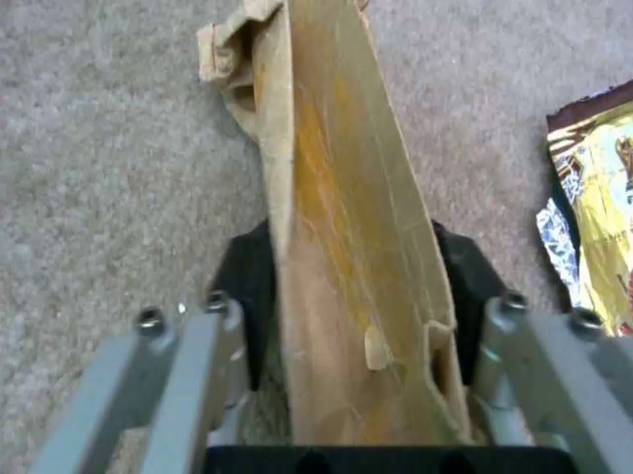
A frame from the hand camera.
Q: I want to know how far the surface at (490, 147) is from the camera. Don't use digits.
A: Seventeen centimetres
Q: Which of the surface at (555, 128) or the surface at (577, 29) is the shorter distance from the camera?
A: The surface at (555, 128)
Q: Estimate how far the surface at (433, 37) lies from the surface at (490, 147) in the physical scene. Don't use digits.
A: Six centimetres
